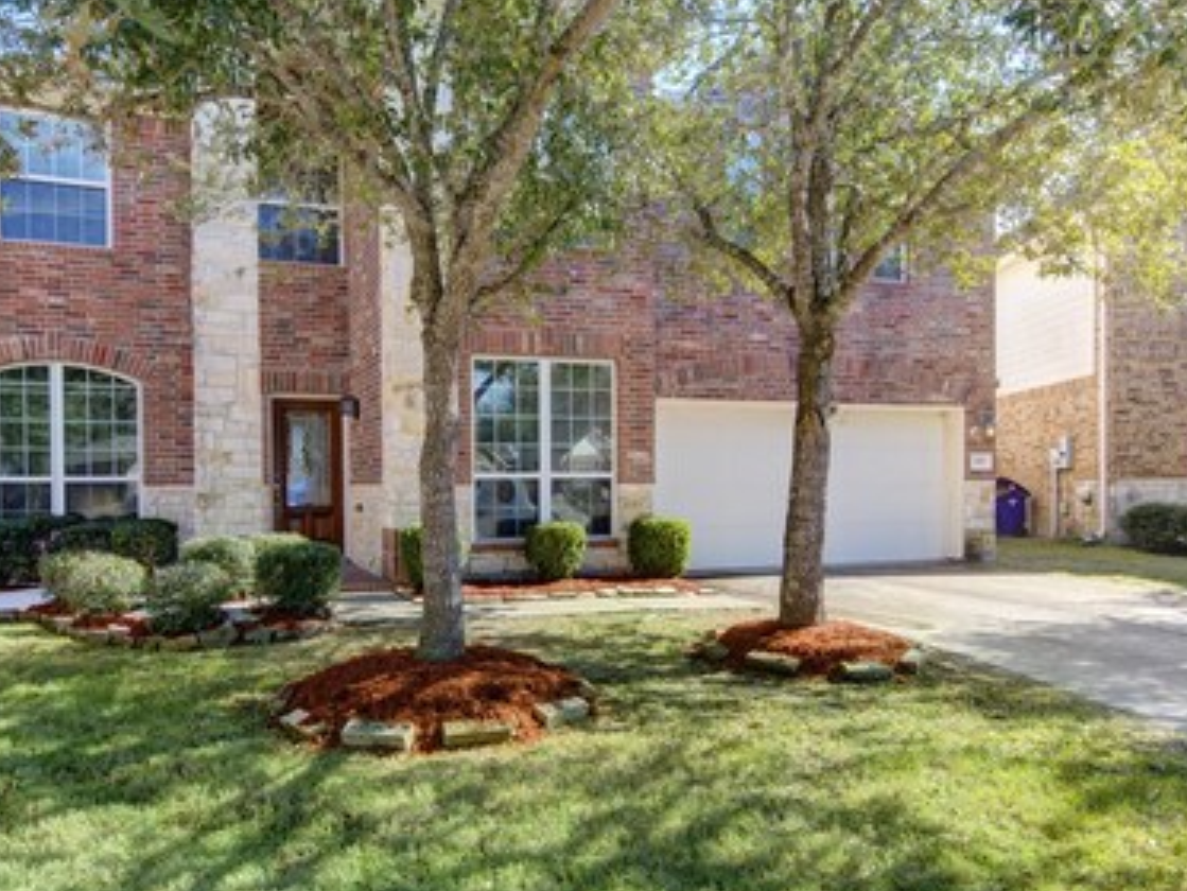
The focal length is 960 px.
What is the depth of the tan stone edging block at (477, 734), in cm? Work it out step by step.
Endpoints: (441, 736), (512, 730)
Real size ≈ 36.2 cm
Size in pixels = √((512 − 441)² + (736 − 730)²) = 71 px
Depth = focal length × real size ÷ size in pixels = 960 × 36.2 ÷ 71 = 489.5 cm
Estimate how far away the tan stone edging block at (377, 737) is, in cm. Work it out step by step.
Endpoints: (340, 732), (415, 739)
Real size ≈ 37.3 cm
Size in pixels = √((415 − 340)² + (739 − 732)²) = 75 px
Depth = focal length × real size ÷ size in pixels = 960 × 37.3 ÷ 75 = 477.4 cm
